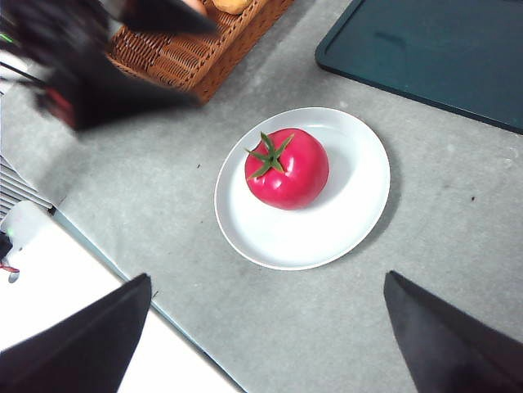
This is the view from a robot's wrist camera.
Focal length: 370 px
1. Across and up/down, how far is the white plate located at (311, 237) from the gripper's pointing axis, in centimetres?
4.3 cm to the right, 9.8 cm down.
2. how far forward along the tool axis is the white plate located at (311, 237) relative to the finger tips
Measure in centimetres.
Roughly 22.0 cm.
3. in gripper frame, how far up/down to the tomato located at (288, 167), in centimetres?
2.5 cm down.
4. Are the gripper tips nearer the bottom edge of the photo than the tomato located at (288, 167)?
Yes.
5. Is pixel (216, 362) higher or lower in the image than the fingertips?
Lower.
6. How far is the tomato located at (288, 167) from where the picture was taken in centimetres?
Roughly 33.2 cm.
